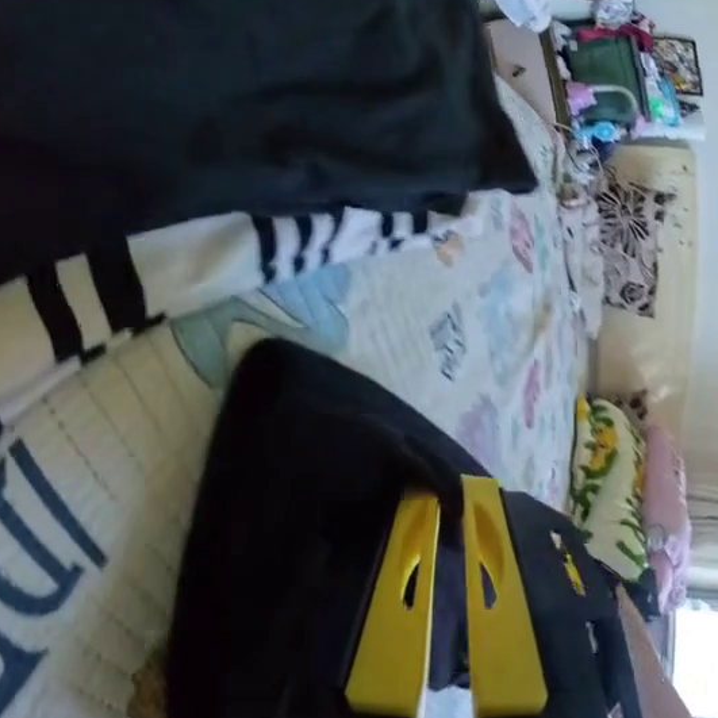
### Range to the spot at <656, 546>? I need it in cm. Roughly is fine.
96 cm.

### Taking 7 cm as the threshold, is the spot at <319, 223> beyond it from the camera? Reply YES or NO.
YES.

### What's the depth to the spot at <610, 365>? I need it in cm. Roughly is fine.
169 cm.

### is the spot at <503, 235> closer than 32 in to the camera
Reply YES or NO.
YES.

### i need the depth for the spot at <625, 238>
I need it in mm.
1324 mm.

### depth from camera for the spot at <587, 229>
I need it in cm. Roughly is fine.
120 cm.

